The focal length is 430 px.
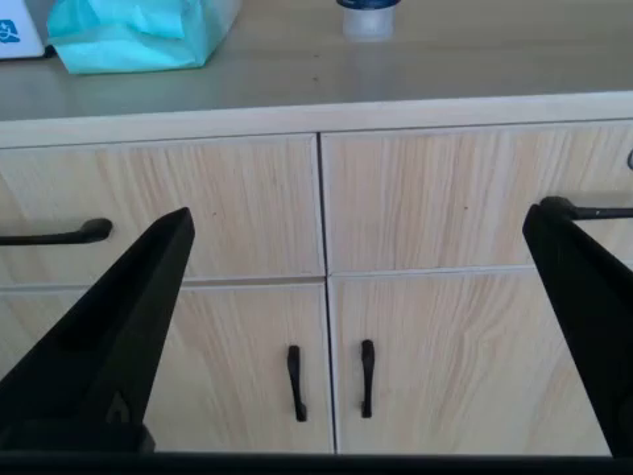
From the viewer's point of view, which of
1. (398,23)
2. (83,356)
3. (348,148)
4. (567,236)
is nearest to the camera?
(83,356)

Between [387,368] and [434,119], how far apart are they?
0.849 feet

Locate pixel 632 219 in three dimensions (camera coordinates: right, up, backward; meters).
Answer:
(0.234, 0.013, -0.311)

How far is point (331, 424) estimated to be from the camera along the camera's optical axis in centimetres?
49.4

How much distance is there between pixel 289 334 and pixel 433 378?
0.161 m

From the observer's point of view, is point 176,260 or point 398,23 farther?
point 398,23

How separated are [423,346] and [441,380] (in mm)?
65

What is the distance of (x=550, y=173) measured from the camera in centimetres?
28.1

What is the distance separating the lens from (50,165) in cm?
28.0

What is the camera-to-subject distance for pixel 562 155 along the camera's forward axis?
27.5 centimetres

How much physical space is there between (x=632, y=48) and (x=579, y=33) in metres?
0.043

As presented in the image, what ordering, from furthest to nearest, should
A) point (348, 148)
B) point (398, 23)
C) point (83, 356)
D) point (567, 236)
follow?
point (398, 23) → point (348, 148) → point (567, 236) → point (83, 356)

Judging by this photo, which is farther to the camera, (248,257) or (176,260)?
(248,257)

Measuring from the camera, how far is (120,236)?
31.5cm

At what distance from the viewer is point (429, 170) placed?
28.0 centimetres

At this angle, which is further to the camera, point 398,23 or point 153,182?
point 398,23

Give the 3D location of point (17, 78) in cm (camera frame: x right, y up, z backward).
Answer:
(-22.5, 12.0, -32.8)

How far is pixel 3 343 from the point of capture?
0.405m

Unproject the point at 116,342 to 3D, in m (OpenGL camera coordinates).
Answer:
(-0.035, -0.018, -0.076)

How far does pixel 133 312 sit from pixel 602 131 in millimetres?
297

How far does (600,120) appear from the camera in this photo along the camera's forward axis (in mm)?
265

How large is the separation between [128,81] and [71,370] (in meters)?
0.293

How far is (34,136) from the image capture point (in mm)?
275
